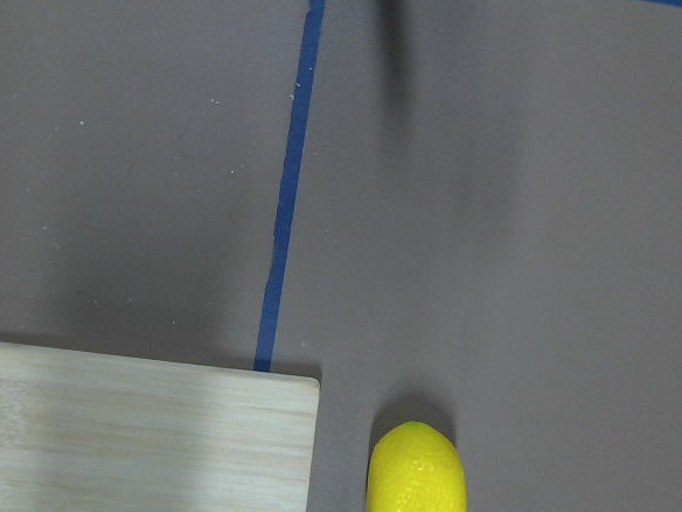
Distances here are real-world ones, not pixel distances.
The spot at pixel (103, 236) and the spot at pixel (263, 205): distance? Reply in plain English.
The Euclidean distance from the spot at pixel (103, 236) to the spot at pixel (263, 205) measures 9.6 cm.
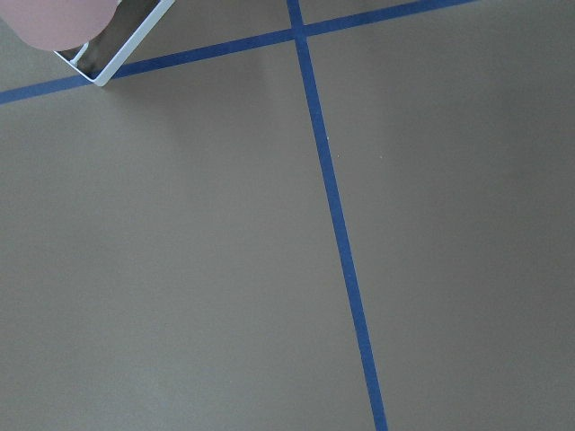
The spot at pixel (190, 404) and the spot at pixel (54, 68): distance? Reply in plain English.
The Euclidean distance from the spot at pixel (190, 404) to the spot at pixel (54, 68) measures 30.1 cm.
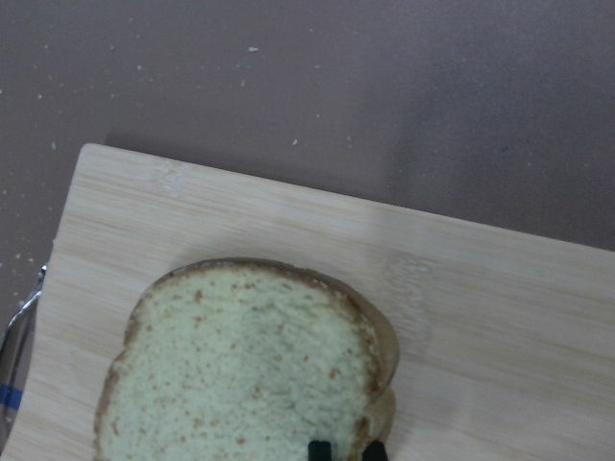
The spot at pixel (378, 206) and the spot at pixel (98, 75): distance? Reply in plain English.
The Euclidean distance from the spot at pixel (378, 206) to the spot at pixel (98, 75) measures 16.6 cm.
